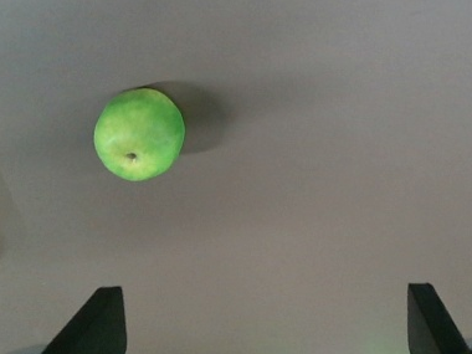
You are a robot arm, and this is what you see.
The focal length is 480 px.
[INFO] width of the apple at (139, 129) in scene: 3 in.
